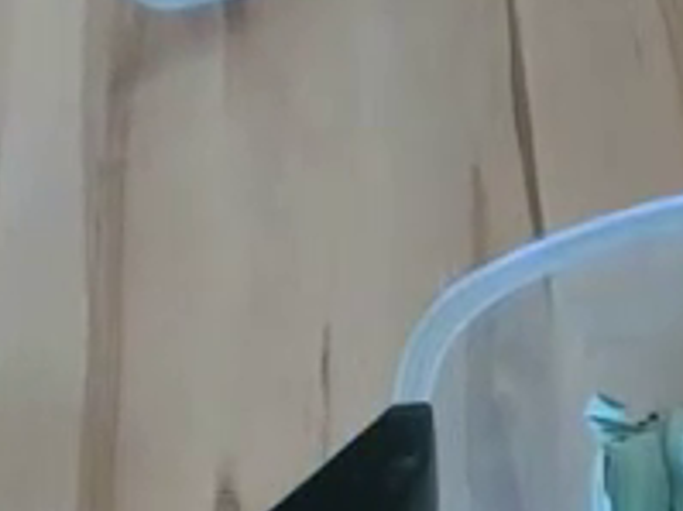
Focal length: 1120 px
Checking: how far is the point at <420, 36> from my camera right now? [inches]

around 10.7 in

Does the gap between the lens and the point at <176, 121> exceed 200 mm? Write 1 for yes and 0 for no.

1

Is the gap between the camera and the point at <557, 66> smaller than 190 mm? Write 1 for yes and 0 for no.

0

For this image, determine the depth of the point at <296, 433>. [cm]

around 25.1 cm

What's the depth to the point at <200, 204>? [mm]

around 296 mm

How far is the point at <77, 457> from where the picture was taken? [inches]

around 11.4 in

